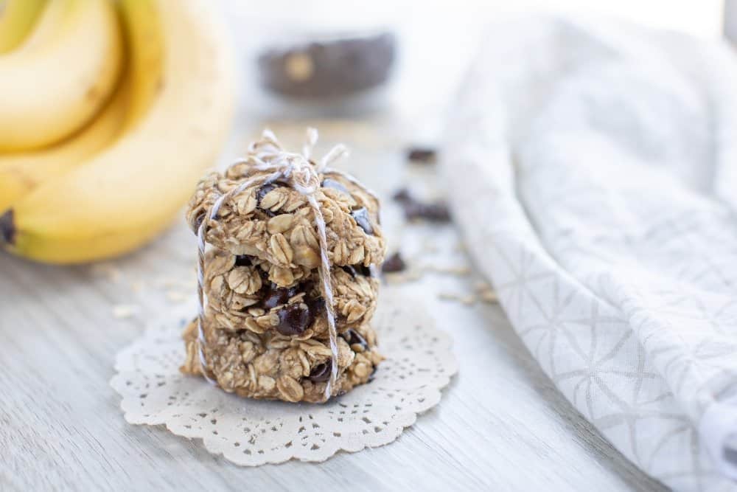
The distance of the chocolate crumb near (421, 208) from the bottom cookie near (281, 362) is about 16.7 cm.
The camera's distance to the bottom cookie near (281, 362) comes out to 37.8 cm.
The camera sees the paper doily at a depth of 37.8 cm.
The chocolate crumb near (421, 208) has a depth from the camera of 52.6 cm.
